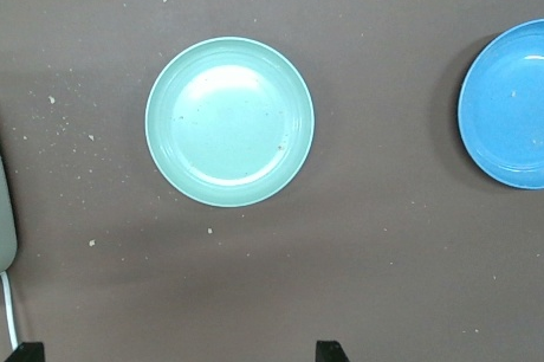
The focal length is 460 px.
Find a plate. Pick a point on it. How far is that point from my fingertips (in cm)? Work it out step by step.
Where the fingertips would meet: pixel (181, 350), depth ~ 16.4 cm
Plate: pixel (228, 120), depth ~ 55.3 cm
Forward = object depth - fingertip depth = 55.3 - 16.4 = 38.9 cm
Right of the fingertips ~ 3.2 cm
Down from the fingertips ~ -13.1 cm
Total distance = sqrt(forward**2 + right**2 + down**2) = sqrt(38.9**2 + 3.2**2 + (-13.1)**2) = 41.2 cm
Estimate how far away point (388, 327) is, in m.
0.595
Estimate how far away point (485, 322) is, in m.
0.593
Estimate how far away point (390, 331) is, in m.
0.596
